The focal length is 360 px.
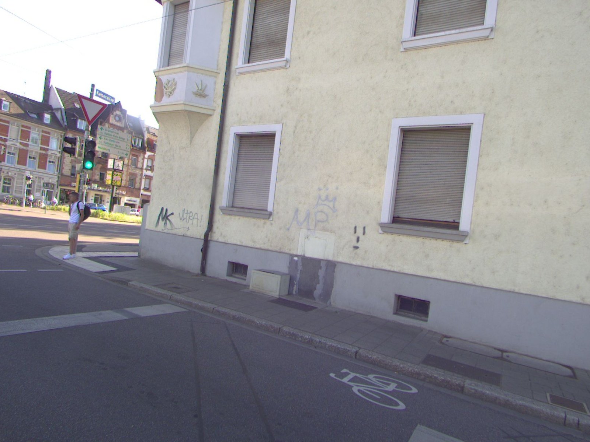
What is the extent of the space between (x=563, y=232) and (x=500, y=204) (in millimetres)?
911

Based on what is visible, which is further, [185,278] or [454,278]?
[185,278]

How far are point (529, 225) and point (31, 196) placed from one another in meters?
54.2

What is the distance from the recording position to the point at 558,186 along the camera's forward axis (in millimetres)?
5521

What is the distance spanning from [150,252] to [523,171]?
29.2ft

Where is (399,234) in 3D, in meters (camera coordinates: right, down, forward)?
(1.90, 0.23, 6.61)

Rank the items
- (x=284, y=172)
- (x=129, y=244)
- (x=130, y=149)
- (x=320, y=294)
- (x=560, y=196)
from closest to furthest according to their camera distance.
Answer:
(x=560, y=196)
(x=320, y=294)
(x=284, y=172)
(x=130, y=149)
(x=129, y=244)

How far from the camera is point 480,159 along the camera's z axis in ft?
19.9

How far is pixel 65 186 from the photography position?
53593mm

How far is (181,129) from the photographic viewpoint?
31.8 feet

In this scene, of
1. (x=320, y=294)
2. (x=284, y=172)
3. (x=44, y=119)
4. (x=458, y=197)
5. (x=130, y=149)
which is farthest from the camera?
(x=44, y=119)

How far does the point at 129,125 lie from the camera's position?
66.6 meters

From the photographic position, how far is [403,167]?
22.6 feet

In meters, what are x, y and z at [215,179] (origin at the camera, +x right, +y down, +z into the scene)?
(-1.95, -0.97, 8.93)

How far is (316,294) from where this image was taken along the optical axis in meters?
7.36

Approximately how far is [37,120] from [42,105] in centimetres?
587

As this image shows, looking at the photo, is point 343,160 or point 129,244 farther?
point 129,244

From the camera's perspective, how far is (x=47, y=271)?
771 cm

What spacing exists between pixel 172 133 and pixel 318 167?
15.3ft

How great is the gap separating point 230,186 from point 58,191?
57.0m

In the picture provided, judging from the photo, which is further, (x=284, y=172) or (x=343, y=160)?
(x=284, y=172)

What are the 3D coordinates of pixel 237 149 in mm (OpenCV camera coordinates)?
(-1412, -1692, 8962)

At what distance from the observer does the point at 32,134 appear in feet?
169
